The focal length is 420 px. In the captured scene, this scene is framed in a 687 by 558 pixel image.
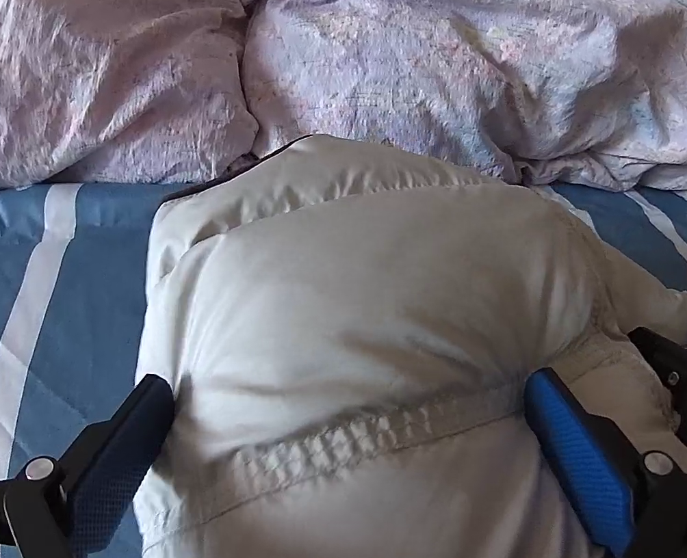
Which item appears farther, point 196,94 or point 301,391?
point 196,94

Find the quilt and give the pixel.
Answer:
(283, 18)

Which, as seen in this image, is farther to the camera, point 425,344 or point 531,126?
point 531,126

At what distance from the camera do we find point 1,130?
21.1 cm

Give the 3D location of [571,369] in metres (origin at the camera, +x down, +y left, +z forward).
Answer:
(0.029, -0.070, 0.115)

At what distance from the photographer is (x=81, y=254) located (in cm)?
23.6

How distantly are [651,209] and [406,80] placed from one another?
296mm

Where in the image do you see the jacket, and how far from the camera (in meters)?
(352, 306), 0.104 meters

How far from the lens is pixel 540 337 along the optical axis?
116 mm

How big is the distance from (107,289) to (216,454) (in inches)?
6.70

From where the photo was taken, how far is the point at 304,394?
0.10 meters

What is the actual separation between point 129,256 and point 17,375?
103mm

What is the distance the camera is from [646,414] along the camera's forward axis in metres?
0.10

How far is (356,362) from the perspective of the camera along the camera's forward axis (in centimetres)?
9.7

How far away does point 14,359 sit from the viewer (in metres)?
0.18

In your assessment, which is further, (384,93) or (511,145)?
(511,145)

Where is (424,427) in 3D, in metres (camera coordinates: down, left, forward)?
(0.036, -0.019, 0.095)

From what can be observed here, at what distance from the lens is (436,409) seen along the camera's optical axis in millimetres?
98

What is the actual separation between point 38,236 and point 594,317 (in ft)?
1.07
